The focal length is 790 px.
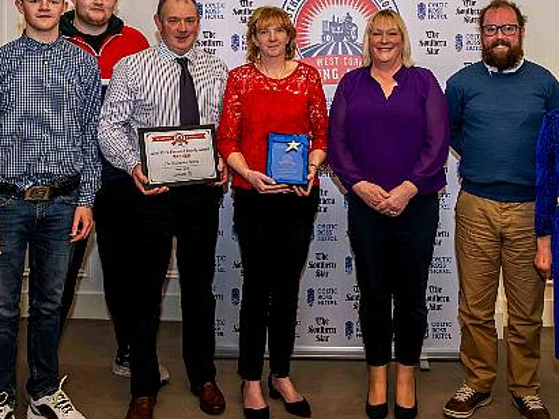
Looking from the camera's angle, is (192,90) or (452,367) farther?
(452,367)

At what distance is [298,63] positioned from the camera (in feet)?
10.5

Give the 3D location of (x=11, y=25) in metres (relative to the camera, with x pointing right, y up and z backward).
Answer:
(-1.64, 1.13, -4.90)

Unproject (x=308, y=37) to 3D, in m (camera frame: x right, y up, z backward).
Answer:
(0.15, 0.89, -4.06)

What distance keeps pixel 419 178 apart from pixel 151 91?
1091 mm

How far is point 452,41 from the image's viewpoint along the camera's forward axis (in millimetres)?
3995

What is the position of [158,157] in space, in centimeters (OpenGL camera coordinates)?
(-46, 20, -301)

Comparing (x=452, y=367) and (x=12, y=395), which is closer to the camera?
(x=12, y=395)

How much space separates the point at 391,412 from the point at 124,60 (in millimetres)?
1817

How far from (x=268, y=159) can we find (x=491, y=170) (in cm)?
91

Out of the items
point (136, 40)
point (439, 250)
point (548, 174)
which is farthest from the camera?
point (439, 250)

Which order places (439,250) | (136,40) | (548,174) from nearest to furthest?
(548,174) < (136,40) < (439,250)

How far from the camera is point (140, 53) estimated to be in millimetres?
3123

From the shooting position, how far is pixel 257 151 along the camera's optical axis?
3.11 m

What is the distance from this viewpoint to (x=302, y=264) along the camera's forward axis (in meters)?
3.20

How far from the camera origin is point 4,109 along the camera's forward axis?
2.89m

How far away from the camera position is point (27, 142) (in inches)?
114

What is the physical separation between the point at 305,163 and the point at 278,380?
96 cm

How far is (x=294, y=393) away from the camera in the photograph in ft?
11.0

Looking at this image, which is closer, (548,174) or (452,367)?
(548,174)

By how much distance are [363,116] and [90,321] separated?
260cm

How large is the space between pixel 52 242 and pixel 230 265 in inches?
49.8

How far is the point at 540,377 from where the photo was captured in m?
3.81
